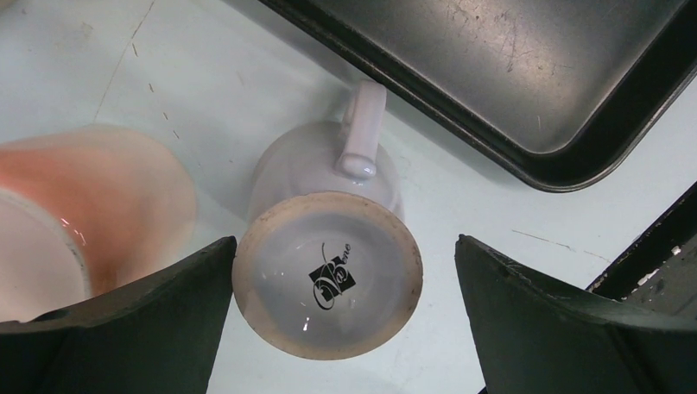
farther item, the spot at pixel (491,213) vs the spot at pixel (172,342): The spot at pixel (491,213)
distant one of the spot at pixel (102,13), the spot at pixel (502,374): The spot at pixel (102,13)
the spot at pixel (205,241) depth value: 8.7 in
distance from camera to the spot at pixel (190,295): 4.2 in
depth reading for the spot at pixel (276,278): 5.1 in
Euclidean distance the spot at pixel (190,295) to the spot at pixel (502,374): 3.6 in
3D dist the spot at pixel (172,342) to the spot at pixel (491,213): 7.5 in
